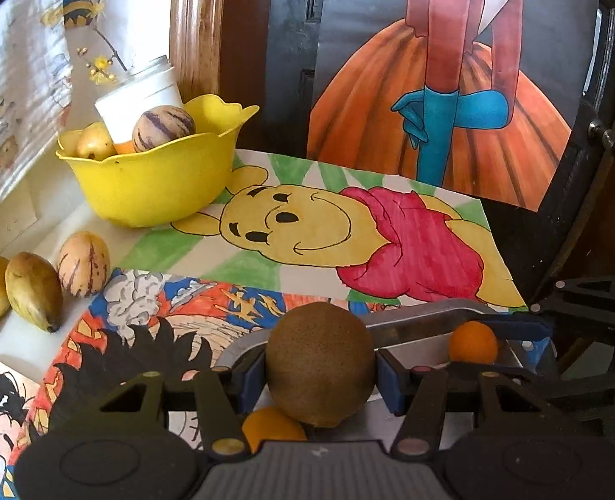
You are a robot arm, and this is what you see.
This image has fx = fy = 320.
Tell me: the brown fruit @ (320, 363) or point (452, 251), which is nearer the camera?
1) the brown fruit @ (320, 363)
2) point (452, 251)
1
Estimate the distance between the camera and point (251, 187).
1) 25.9 centimeters
2) 37.1 centimeters
3) 53.2 centimeters
2
does point (451, 327) sit closer to the lens than point (533, 272) does
1) No
2) Yes
2
Estimate how far from the lens point (330, 328) is.
1) 7.8 centimeters
2) 13.5 centimeters
2
is the camera less than 60 centimeters away from point (210, 35)
1) Yes
2) No
1
Need depth of point (128, 132) from the camera.
1) 15.1 centimeters
2) 9.8 centimeters
3) 23.3 centimeters
4) 6.4 centimeters
3
